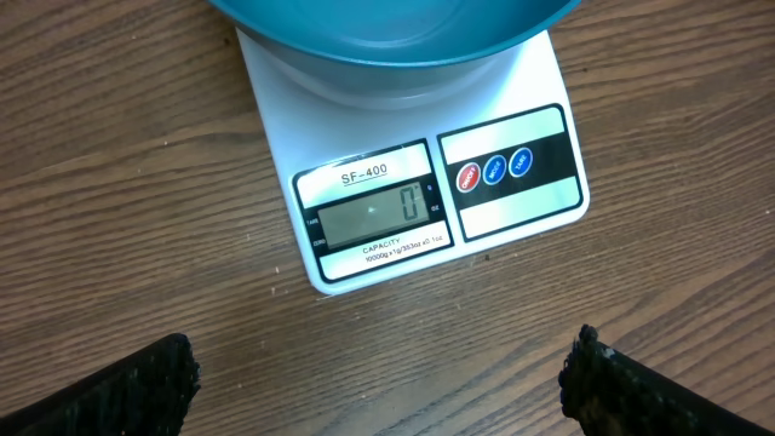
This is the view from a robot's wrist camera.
How wide is the grey display at <391, 210> from the gripper's point of view? Roughly is fine.
2cm

I'd like to know the distance between the white scale at <420, 183> and the grey display at <391, 210>. Roughly is fine.
2cm

Tell me the distance from the viewpoint to the bright blue bowl at <405, 34>. Roughly is fine.
19cm

